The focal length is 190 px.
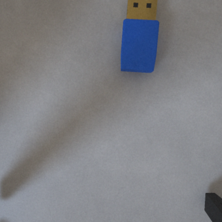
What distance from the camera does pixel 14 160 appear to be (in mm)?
92

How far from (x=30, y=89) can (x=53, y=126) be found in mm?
21

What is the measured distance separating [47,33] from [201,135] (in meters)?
0.085

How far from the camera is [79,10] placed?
8.3 cm

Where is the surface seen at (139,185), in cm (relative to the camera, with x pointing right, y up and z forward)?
(1.4, -3.6, 9.0)

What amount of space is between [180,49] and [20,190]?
103 millimetres

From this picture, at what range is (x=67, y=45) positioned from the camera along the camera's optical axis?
8.5 cm

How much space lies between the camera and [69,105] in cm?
8.8

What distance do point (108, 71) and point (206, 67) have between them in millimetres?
44

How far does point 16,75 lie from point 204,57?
87 millimetres

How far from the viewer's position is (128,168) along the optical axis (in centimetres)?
9.0

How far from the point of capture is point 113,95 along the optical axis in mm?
86

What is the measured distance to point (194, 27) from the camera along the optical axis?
0.082 m

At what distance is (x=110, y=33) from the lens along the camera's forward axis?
0.084 metres

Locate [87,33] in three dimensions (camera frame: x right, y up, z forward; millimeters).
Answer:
(-11, 35, 84)

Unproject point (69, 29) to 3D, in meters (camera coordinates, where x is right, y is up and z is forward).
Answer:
(-0.019, 0.037, 0.084)

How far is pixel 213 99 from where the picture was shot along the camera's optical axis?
85 mm
